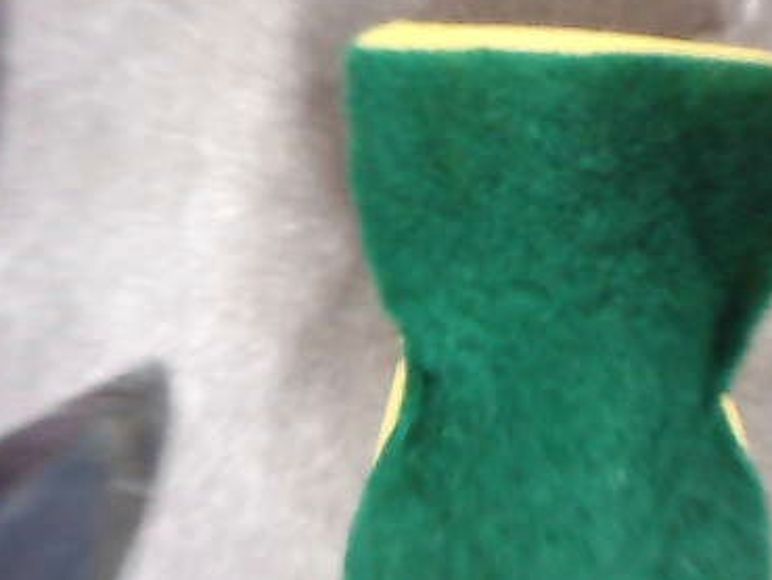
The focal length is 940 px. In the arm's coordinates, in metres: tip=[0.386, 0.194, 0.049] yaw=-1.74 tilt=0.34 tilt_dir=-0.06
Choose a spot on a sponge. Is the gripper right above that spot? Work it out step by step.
Sponge: pixel (584, 199)
Spot straight below the gripper: (495, 381)
Gap right in the picture ≈ 0.013 m
Gap up in the picture ≈ 0.027 m
Picture right, in the arm's axes = (cos(yaw), sin(yaw)) = (cos(-1.74), sin(-1.74)) = (-0.168, -0.986)
Picture up, in the arm's axes = (-sin(yaw), cos(yaw)) = (0.986, -0.168)
Move = gap right · picture right + gap up · picture up = 0.013 · (-0.168, -0.986) + 0.027 · (0.986, -0.168) = (0.024, -0.017) m
New position = tip + move = (0.386, 0.194) + (0.024, -0.017) = (0.410, 0.177) m
Length of the move = √(0.024² + (-0.017)²) = 0.029 m
Lined up (within 0.02 m)? 0.029 ≥ 0.02, so no
